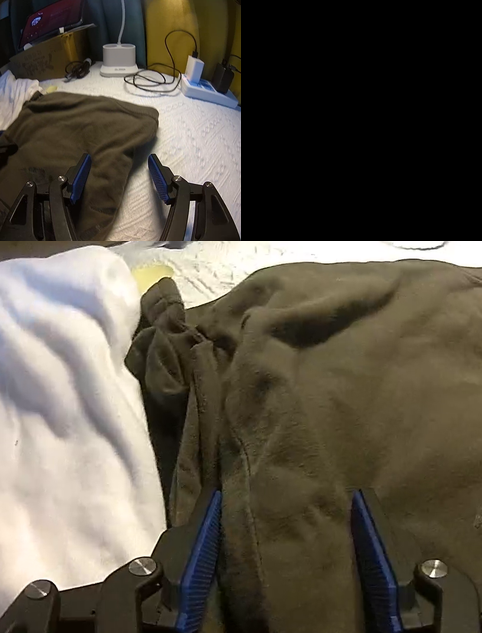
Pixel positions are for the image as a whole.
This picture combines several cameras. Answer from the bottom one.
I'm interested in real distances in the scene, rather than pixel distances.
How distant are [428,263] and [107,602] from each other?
0.23 m

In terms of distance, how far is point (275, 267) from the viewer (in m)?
0.16

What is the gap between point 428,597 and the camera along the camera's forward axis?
0.07m

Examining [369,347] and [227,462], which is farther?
[369,347]

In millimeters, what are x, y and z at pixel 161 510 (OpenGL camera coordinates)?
(-26, -24, -117)

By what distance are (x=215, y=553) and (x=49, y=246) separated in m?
0.22

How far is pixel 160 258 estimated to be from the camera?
0.693ft

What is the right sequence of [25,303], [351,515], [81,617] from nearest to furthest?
[81,617] → [351,515] → [25,303]

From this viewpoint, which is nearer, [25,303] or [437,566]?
[437,566]

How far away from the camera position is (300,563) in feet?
0.31

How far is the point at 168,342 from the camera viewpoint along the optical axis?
139 mm

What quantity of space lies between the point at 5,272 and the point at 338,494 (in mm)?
179

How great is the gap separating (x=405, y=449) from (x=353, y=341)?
52 mm

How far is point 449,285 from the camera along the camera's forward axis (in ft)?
0.56

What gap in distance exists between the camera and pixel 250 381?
0.392 feet

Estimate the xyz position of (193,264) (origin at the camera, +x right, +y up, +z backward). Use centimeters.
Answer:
(-3.2, 10.7, -20.9)

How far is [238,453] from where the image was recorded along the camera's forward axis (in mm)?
112
